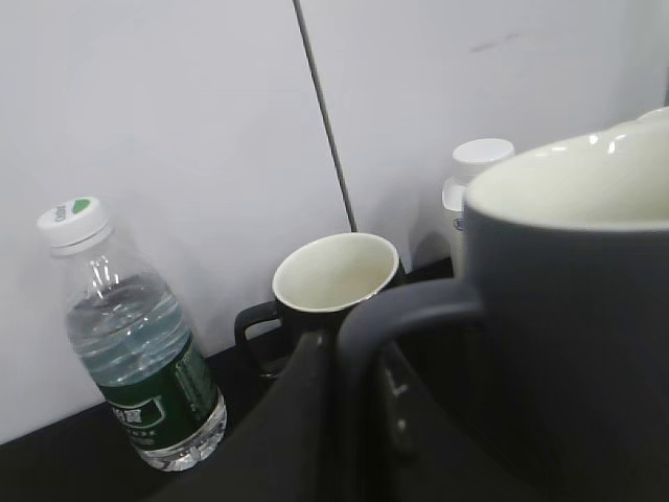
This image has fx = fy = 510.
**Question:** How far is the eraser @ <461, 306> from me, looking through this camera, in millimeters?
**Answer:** Not found.

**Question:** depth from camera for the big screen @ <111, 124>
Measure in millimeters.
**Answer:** Not in the image.

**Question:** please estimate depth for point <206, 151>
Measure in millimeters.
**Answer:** 346 mm.

